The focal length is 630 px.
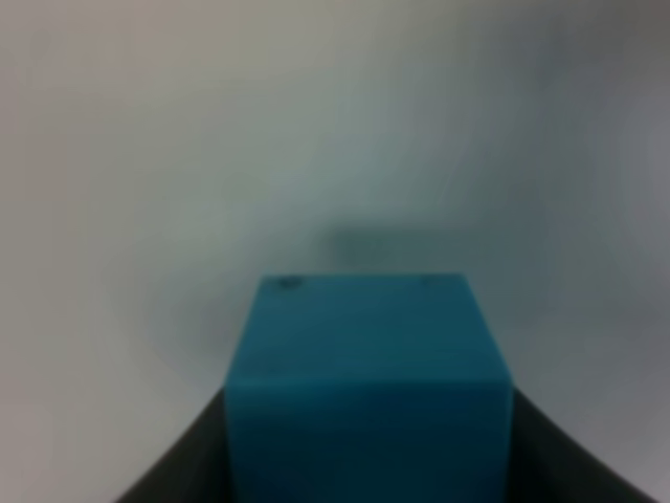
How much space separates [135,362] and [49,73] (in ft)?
0.240

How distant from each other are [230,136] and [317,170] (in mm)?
21

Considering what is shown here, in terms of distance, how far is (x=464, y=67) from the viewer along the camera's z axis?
13.4 centimetres

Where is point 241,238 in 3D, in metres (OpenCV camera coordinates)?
(-0.022, -0.004, 0.151)

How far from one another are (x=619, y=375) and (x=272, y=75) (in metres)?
0.121

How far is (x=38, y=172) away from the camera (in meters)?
0.142

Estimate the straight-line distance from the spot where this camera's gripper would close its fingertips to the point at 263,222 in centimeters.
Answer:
5.3

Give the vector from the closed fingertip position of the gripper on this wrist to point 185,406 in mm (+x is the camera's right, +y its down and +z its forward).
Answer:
(-44, 10, 51)

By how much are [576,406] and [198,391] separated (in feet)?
0.337

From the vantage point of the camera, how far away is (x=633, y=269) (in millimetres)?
155

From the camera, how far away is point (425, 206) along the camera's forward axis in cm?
14.9

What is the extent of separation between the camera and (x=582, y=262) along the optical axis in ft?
0.506

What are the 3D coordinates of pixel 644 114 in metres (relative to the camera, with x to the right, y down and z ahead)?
(0.068, -0.031, 0.139)

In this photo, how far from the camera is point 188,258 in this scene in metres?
0.152

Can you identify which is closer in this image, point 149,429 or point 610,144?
point 610,144

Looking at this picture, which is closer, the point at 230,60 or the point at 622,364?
the point at 230,60

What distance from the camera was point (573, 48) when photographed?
13.3 centimetres

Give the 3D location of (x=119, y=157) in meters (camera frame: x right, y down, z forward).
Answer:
(-0.047, -0.022, 0.141)

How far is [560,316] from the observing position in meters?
0.161

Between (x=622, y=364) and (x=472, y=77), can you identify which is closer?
(x=472, y=77)

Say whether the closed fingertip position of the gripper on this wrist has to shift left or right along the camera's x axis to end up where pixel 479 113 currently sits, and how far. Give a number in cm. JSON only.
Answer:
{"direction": "right", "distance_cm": 2.7}

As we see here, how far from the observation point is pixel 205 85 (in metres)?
0.134

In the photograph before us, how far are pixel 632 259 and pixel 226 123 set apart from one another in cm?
10.1

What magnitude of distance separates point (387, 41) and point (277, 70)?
0.93 inches
